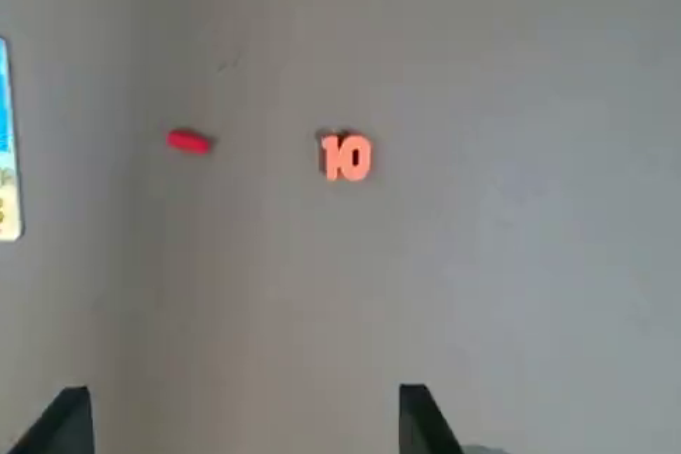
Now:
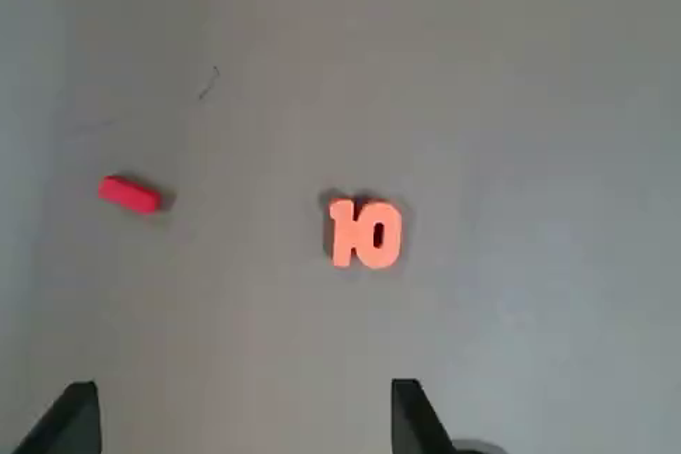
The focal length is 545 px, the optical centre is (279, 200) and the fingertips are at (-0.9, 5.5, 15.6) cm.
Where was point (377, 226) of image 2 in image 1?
[354, 151]
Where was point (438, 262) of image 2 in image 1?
[397, 172]
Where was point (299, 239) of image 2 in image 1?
[301, 165]
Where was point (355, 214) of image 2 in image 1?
[339, 144]
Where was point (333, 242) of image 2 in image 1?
[325, 164]
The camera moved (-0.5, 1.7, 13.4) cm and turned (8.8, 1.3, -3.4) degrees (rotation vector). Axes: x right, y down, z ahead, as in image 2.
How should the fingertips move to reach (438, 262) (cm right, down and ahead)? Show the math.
In image 1: (397, 172)
Lens distortion: small
With the camera's turn undone = (397, 172) rotated by (-8.8, -1.3, 3.4) degrees = (384, 263)
Disparity in x = 384 - 438 = -54 px
Pixels from centre = 384 - 279 = 105 px
Depth = (focal length × move right - pixels from centre × move ahead) / disparity = (545 × (-0.5) - 105 × 13.4) / (-54) = (-272.5 - 1407) / (-54) = -1679.5 / (-54) = 31.1 cm
Right of the camera = (x - centre x) × depth / focal length = (438 - 279) × 31.1 / 545 = 9.1 cm
Down from the camera = (y - centre y) × depth / focal length = (262 - 200) × 31.1 / 545 = 3.5 cm
Offset = (right, down, depth) - fingertips = (9.1, 3.5, 31.1) - (-0.9, 5.5, 15.6) = (10.0, -2.0, 15.5) cm
Between the fingers? no
